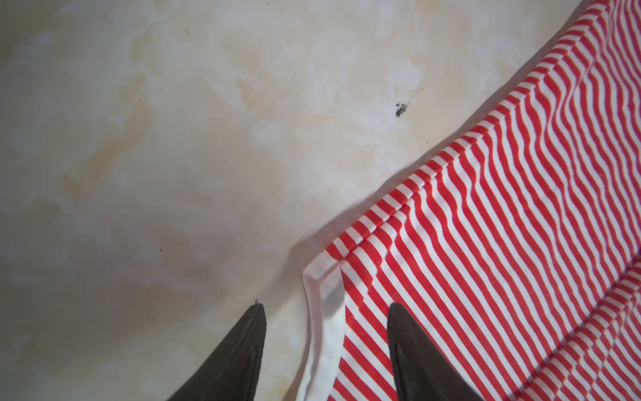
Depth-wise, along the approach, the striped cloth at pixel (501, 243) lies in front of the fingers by 5.9 cm.
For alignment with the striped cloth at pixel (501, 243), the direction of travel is right.
